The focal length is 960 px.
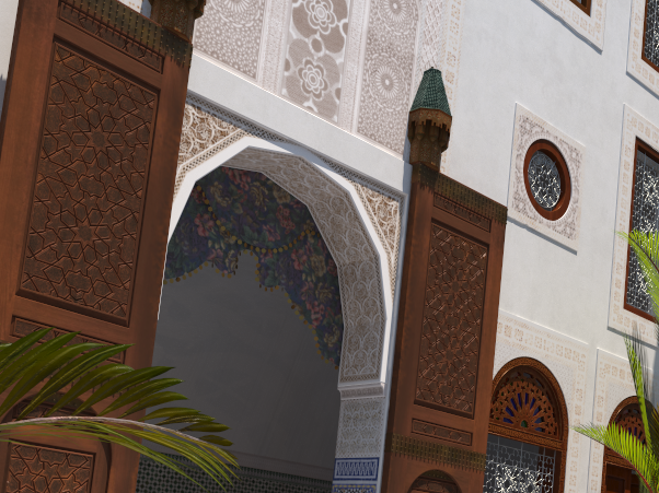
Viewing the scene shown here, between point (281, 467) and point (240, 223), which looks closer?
point (240, 223)

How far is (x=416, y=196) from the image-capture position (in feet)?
13.3

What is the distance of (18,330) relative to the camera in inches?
111

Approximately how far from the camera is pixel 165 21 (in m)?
3.39

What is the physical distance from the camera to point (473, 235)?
13.9 ft

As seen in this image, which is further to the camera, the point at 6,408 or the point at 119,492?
the point at 119,492

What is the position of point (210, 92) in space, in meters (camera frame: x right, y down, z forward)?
(-0.40, -0.51, 3.52)

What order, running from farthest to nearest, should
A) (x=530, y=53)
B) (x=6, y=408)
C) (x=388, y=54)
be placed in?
(x=530, y=53) > (x=388, y=54) > (x=6, y=408)

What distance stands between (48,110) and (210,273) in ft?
10.5

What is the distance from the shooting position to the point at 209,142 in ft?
11.5

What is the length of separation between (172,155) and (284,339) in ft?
10.8

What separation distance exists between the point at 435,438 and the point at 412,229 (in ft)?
2.84

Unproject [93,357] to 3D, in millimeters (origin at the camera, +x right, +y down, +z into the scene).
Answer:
(-536, 254, 2225)

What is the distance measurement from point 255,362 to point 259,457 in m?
0.62

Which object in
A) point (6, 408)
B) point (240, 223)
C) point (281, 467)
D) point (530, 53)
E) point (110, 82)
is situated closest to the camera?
point (6, 408)

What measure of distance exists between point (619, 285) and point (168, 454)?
2.80 m

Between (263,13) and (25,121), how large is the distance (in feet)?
3.69

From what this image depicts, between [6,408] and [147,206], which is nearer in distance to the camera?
[6,408]

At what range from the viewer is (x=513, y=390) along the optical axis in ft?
14.5

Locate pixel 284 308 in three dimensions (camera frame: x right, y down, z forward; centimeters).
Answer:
(-30, 42, 651)

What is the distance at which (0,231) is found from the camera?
2.84m

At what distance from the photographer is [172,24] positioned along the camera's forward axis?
3387mm

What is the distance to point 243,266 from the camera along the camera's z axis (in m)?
6.37
